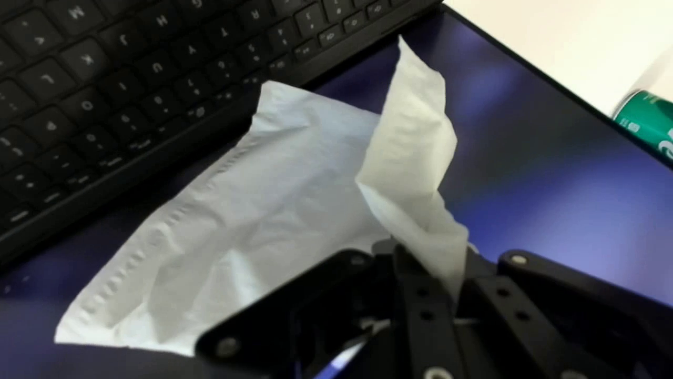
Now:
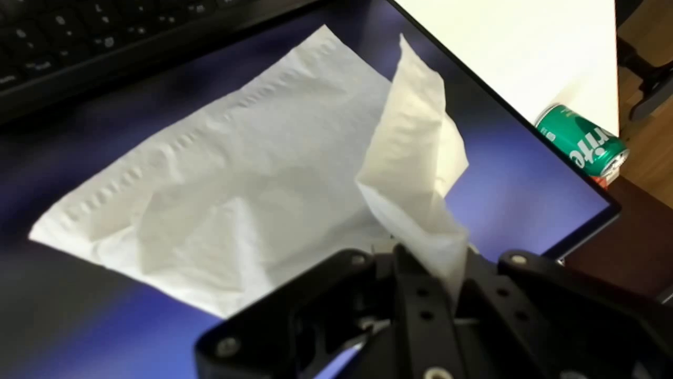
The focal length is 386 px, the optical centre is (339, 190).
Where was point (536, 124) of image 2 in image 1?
[614, 116]
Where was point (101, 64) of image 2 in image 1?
[192, 134]
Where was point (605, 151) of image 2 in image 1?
out of view
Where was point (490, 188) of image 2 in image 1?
[615, 229]
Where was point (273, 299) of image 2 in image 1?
on the gripper
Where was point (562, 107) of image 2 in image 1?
[644, 93]
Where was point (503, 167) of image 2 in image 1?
[626, 203]
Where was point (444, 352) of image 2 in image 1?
on the gripper
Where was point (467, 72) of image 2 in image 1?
[564, 95]
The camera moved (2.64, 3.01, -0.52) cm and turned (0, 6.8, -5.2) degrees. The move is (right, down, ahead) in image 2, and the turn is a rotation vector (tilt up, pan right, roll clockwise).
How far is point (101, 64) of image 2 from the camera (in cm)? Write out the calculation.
Match in image 1: (192, 134)
Lens distortion: small
With the camera's turn undone = (192, 134) rotated by (0, -6.8, 5.2) degrees = (143, 115)
Shift in y = 115 - 64 = 51 px
Pixels from centre = 115 - 190 = -75 px
Depth = (focal length × move down - pixels from centre × move ahead) / shift = (386 × 3.01 - (-75) × (-0.52)) / 51 = (1161.86 - 39) / 51 = 1122.86 / 51 = 22.0 cm
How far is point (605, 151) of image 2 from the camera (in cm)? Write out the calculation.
Match in image 1: out of view, so can't triangulate
Depth ≈ 55.5 cm
